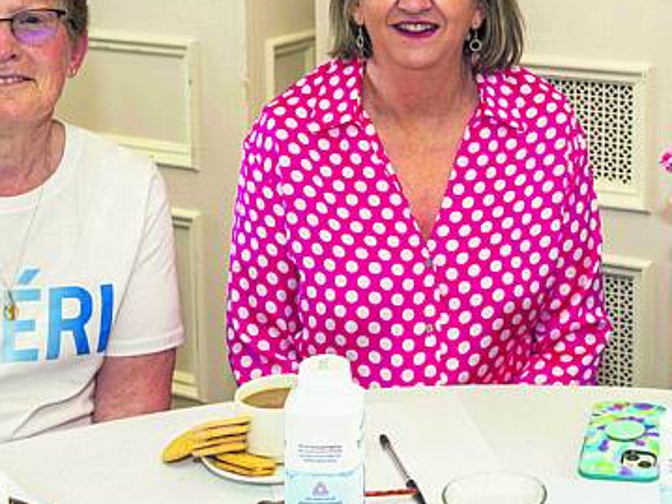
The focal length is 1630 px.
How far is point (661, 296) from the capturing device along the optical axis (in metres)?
3.15

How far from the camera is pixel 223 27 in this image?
334 centimetres

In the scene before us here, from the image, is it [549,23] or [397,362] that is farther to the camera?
[549,23]

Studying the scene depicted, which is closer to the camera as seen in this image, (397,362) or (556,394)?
(556,394)

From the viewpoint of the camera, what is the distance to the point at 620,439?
1630 millimetres

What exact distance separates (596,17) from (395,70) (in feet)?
2.92

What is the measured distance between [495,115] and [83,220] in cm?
59

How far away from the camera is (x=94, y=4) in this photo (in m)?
3.54

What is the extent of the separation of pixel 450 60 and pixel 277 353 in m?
0.48

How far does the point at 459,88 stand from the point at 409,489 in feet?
2.97

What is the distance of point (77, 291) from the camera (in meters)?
2.11

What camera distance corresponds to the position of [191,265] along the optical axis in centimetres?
351

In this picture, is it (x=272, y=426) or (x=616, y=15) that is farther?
(x=616, y=15)

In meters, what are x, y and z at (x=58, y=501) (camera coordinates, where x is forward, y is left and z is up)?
(1.59, 0.27, -0.24)

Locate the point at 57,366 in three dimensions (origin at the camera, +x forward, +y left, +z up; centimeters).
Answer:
(211, 36, -15)

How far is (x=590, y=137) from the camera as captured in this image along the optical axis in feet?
10.3

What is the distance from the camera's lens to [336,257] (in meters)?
2.25

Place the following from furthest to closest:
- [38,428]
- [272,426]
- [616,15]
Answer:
1. [616,15]
2. [38,428]
3. [272,426]

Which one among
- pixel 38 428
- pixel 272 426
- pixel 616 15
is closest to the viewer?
pixel 272 426

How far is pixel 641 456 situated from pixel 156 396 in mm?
789

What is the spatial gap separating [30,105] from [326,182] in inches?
16.6

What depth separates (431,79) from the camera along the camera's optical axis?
2.28 meters

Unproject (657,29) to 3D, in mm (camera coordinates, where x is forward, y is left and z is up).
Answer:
(2999, -600, 416)
